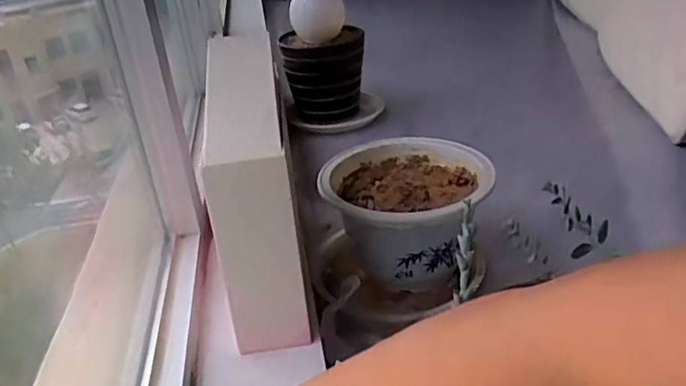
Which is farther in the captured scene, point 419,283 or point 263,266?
point 419,283

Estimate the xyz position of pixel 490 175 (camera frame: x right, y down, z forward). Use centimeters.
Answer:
(22.4, -2.7, 90.2)

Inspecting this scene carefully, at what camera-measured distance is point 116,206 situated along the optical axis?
0.78m

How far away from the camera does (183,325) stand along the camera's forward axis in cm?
63.9

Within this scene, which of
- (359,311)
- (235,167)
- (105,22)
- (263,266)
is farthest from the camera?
(359,311)

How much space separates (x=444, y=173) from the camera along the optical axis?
3.202ft

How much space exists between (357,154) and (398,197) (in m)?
0.16

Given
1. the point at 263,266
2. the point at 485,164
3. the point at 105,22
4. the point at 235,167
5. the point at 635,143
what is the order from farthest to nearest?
the point at 635,143 > the point at 485,164 > the point at 105,22 > the point at 263,266 > the point at 235,167

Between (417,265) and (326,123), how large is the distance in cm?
90.3

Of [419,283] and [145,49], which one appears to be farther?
[419,283]

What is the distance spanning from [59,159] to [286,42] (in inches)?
42.65

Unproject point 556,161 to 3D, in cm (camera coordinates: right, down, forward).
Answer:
(48.5, -7.1, 135.0)

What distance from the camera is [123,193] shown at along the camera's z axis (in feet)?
2.53

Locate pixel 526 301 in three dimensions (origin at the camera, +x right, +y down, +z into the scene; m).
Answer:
(0.091, 0.054, 0.295)

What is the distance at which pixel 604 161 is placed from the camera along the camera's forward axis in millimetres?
1273

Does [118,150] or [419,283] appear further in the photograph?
[419,283]

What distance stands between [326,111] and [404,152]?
706 millimetres

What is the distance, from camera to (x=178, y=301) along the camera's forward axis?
67.1 cm

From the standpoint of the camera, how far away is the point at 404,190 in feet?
3.07

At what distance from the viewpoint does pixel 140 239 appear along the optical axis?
2.610ft

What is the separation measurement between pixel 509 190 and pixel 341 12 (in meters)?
0.66

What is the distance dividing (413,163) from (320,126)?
0.67 metres

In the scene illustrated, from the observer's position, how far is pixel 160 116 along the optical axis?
73.4cm
